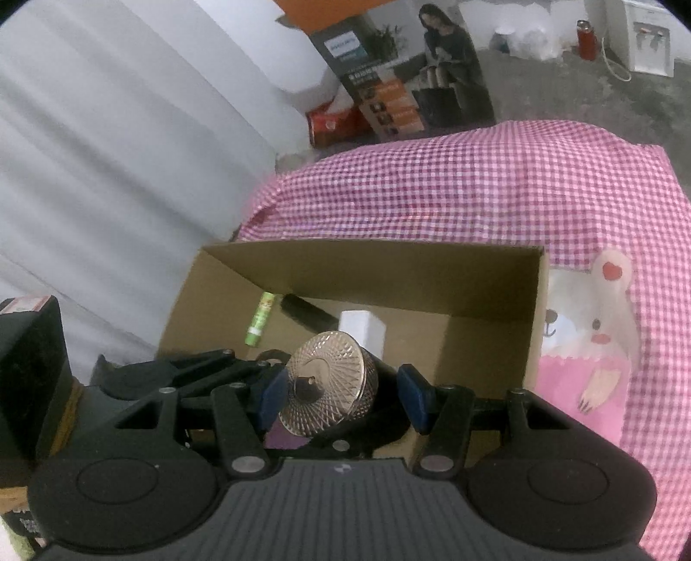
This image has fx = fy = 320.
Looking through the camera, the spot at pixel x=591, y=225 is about twenty-one centimetres away.
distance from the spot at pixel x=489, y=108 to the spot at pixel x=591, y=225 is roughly eighty-five centimetres
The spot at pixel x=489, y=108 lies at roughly eighty-two centimetres from the camera.
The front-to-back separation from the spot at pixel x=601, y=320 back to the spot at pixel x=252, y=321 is seventeen centimetres.
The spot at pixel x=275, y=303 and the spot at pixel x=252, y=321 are three centimetres apart.
